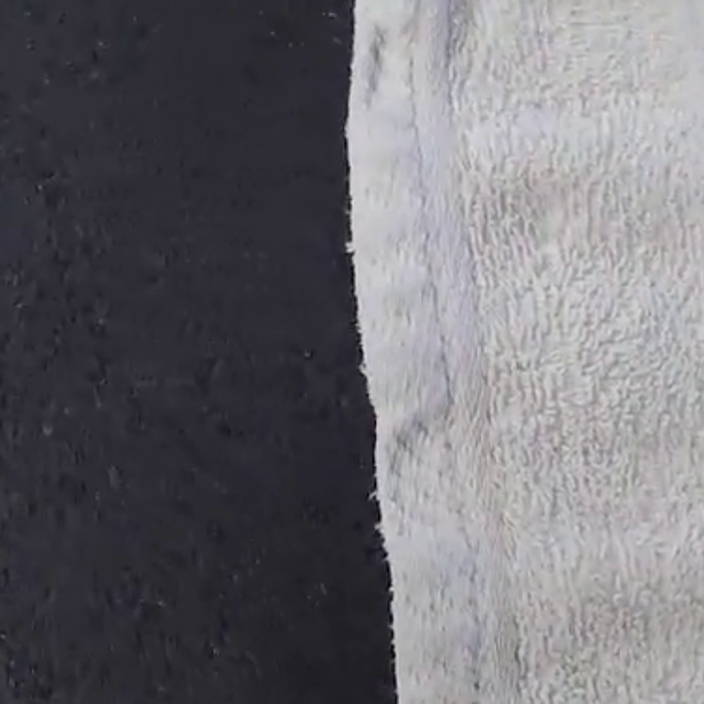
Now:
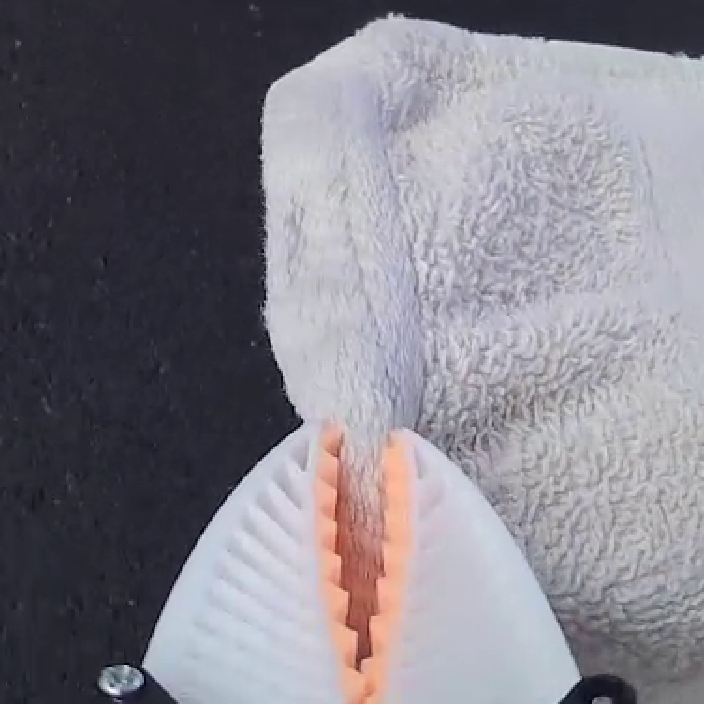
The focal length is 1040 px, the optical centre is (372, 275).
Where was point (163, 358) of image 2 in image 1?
[218, 361]
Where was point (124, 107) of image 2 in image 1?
[202, 105]
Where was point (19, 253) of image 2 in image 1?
[86, 247]
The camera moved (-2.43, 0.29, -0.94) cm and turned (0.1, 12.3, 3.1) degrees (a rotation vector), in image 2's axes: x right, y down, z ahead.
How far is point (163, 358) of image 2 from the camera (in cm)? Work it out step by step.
In image 1: (218, 361)
Lens distortion: small
Without the rotation = (218, 361) rotated by (-0.1, -12.3, -3.1) degrees = (-16, 383)
Parallax in x = -16 - 163 = -179 px
Pixels from centre = -16 - 372 = -388 px
Depth = (focal length * move right - pixels from centre * move ahead) / parallax = (1040 * (-2.43) - (-388) * (-0.94)) / (-179) = (-2527.2 - 364.72) / (-179) = -2891.92 / (-179) = 16.2 cm
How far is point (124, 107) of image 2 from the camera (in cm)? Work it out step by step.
In image 1: (202, 105)
Lens distortion: too large to triangulate
Depth ~ 17.5 cm
